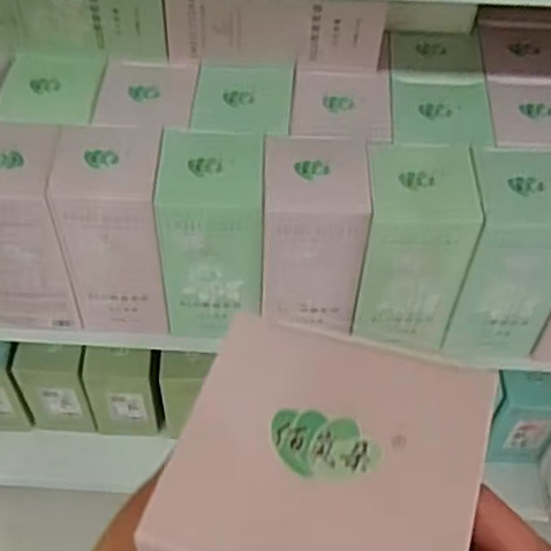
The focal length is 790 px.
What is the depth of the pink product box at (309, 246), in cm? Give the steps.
Endpoints: (319, 137), (316, 326)
Actual size ≈ 12.3 cm
Size in pixels = sqrt((319 - 316)^2 + (326 - 137)^2) = 189 px
Depth = focal length * actual size / size in pixels = 790 * 12.3 / 189 = 51.4 cm
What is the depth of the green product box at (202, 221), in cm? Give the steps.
Endpoints: (208, 130), (205, 337)
Actual size ≈ 13.7 cm
Size in pixels = sqrt((208 - 205)^2 + (337 - 130)^2) = 207 px
Depth = focal length * actual size / size in pixels = 790 * 13.7 / 207 = 52.3 cm
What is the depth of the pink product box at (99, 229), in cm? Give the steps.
Endpoints: (102, 127), (110, 331)
Actual size ≈ 13.7 cm
Size in pixels = sqrt((110 - 102)^2 + (331 - 127)^2) = 204 px
Depth = focal length * actual size / size in pixels = 790 * 13.7 / 204 = 53.1 cm
